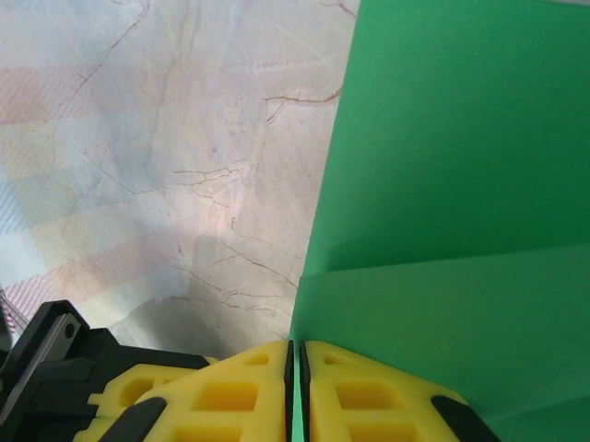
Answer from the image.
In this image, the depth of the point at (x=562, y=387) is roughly 2.3 in.
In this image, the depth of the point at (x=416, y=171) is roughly 2.7 in.
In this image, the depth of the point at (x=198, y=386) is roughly 2.6 in.
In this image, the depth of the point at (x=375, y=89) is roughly 2.7 in.
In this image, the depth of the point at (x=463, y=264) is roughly 2.5 in.
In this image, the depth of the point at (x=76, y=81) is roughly 6.1 in.
